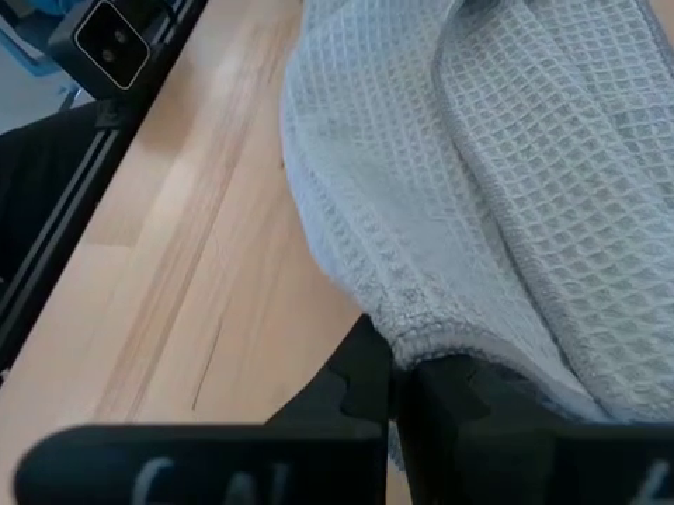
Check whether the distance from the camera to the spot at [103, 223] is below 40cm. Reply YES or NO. YES
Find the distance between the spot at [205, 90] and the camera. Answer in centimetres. 30.2cm
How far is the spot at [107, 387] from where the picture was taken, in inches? 8.4in
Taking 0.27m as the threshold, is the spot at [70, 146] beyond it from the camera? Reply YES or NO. YES
